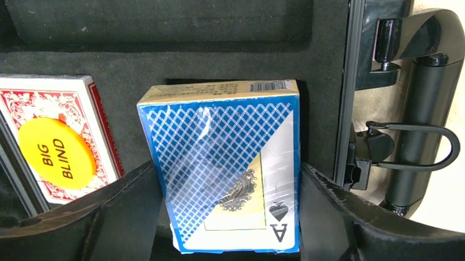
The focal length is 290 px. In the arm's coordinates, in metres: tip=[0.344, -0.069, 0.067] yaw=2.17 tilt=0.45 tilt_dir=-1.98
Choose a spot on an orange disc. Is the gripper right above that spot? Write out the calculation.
Orange disc: pixel (56, 151)
Going straight down, the gripper lands at: (230, 166)
Error right in the picture ≈ -0.103 m
Error up in the picture ≈ -0.004 m
Picture right, in the arm's axes = (cos(yaw), sin(yaw)) = (cos(2.17), sin(2.17)) = (-0.564, 0.826)
Picture up, in the arm's axes = (-sin(yaw), cos(yaw)) = (-0.826, -0.564)
Move = error right × picture right + error up × picture up = -0.103 × (-0.564, 0.826) + (-0.004) × (-0.826, -0.564) = (0.061, -0.083) m
Target = tip + move = (0.344, -0.069) + (0.061, -0.083) = (0.405, -0.152) m
Distance to move = √(0.061² + (-0.083)²) = 0.103 m
Lined up (within 0.02 m)? 0.103 ≥ 0.02, so no
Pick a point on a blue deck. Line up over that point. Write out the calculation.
Blue deck: pixel (225, 158)
Going straight down, the gripper lands at: (230, 166)
Error right in the picture ≈ 0.004 m
Error up in the picture ≈ 0.020 m
Picture right, in the arm's axes = (cos(yaw), sin(yaw)) = (cos(2.17), sin(2.17)) = (-0.564, 0.826)
Picture up, in the arm's axes = (-sin(yaw), cos(yaw)) = (-0.826, -0.564)
Move = error right × picture right + error up × picture up = 0.004 × (-0.564, 0.826) + 0.020 × (-0.826, -0.564) = (-0.019, -0.008) m
Target = tip + move = (0.344, -0.069) + (-0.019, -0.008) = (0.325, -0.077) m
Distance to move = √((-0.019)² + (-0.008)²) = 0.021 m
Lined up already (within 0.02 m)? 0.021 ≥ 0.02, so no
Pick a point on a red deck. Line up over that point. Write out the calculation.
Red deck: pixel (100, 114)
Going straight down, the gripper lands at: (230, 166)
Error right in the picture ≈ -0.070 m
Error up in the picture ≈ 0.021 m
Picture right, in the arm's axes = (cos(yaw), sin(yaw)) = (cos(2.17), sin(2.17)) = (-0.564, 0.826)
Picture up, in the arm's axes = (-sin(yaw), cos(yaw)) = (-0.826, -0.564)
Move = error right × picture right + error up × picture up = -0.070 × (-0.564, 0.826) + 0.021 × (-0.826, -0.564) = (0.022, -0.070) m
Target = tip + move = (0.344, -0.069) + (0.022, -0.070) = (0.366, -0.139) m
Distance to move = √(0.022² + (-0.070)²) = 0.073 m
Lined up already (within 0.02 m)? 0.073 ≥ 0.02, so no
